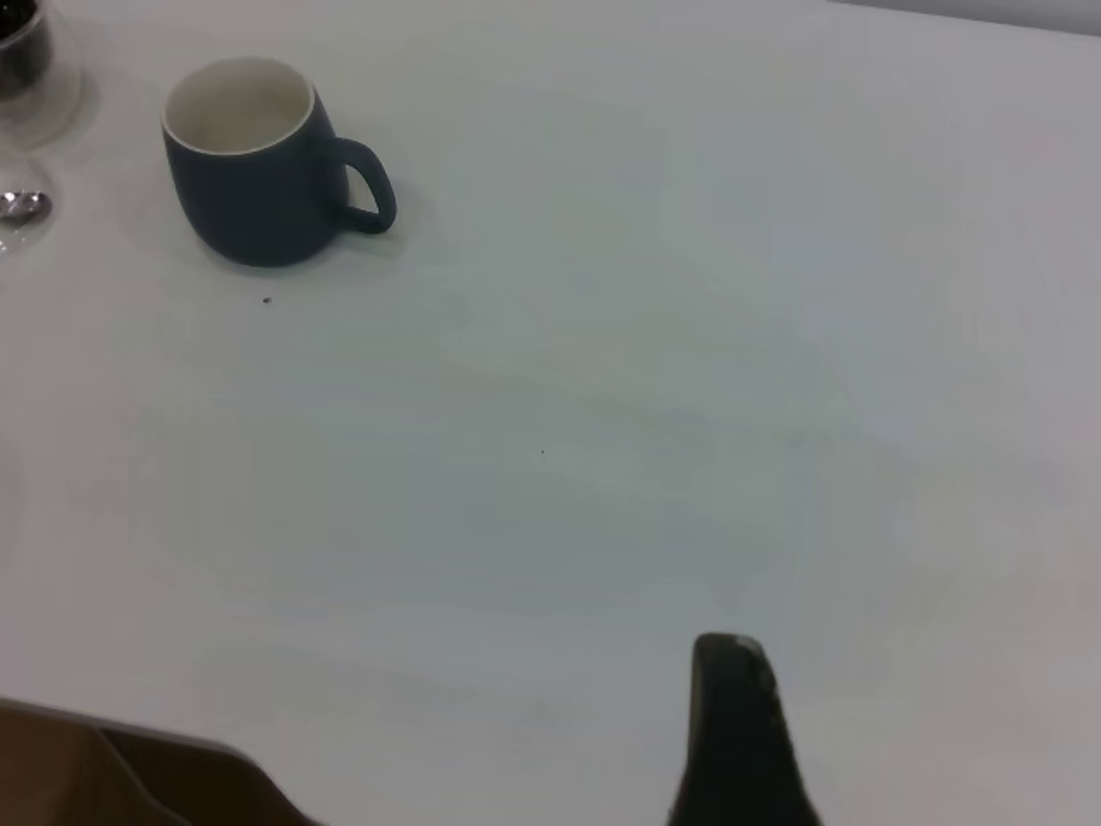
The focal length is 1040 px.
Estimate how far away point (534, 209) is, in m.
0.633
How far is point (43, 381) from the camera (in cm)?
56.8
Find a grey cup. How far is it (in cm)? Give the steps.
Position in the image: (260, 162)
Edges: (176, 191), (334, 134)
Size in pixels = sqrt((334 - 176)^2 + (191 - 134)^2) = 168 px
Real size: about 9.1 cm
Depth = focal length * real size / size in pixels = 1040 * 9.1 / 168 = 56.3 cm
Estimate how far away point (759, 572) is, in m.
0.505
